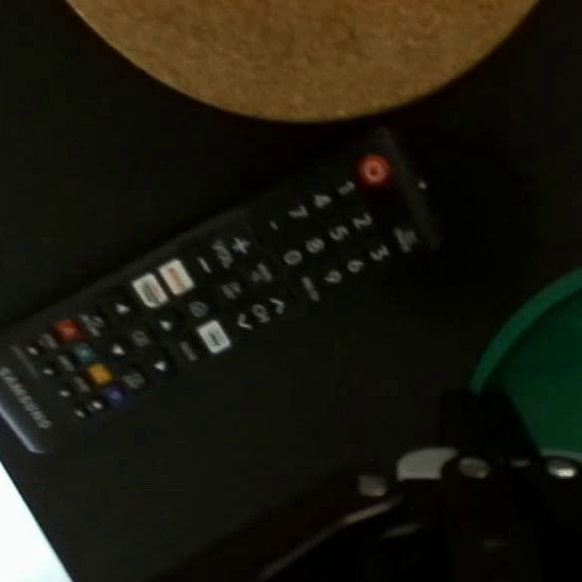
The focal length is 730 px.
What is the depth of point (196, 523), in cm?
29.9
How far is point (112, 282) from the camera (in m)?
0.244
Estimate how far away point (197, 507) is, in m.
0.296
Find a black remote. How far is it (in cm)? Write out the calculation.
Pixel: (72, 369)
Edges: (174, 239), (232, 348)
Apparent size = √((232 - 174)² + (348 - 239)²) = 123 px
Physical size ≈ 4.2 cm
Depth = focal length × physical size / apparent size = 730 × 4.2 / 123 = 24.9 cm
